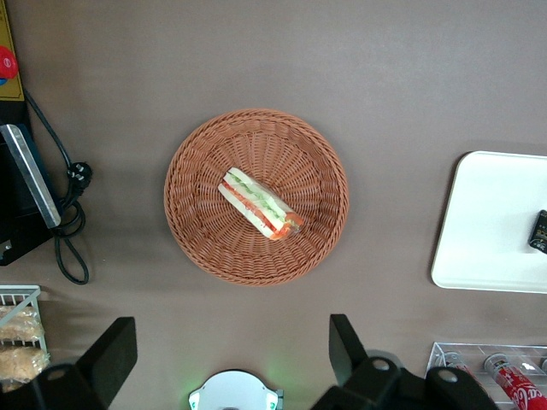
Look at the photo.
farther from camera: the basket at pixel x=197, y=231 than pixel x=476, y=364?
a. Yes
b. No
b

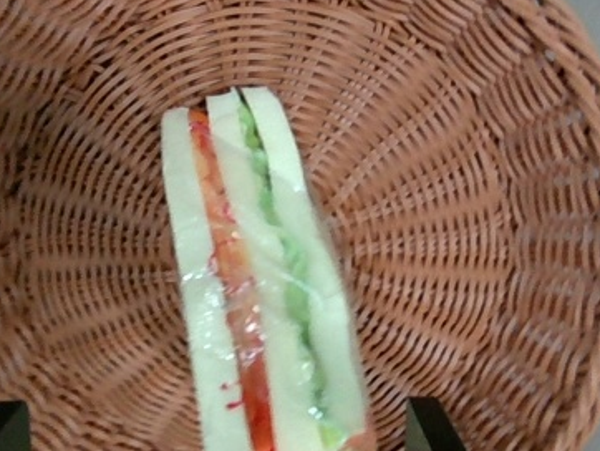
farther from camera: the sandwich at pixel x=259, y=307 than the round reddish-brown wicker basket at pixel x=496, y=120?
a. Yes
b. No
b

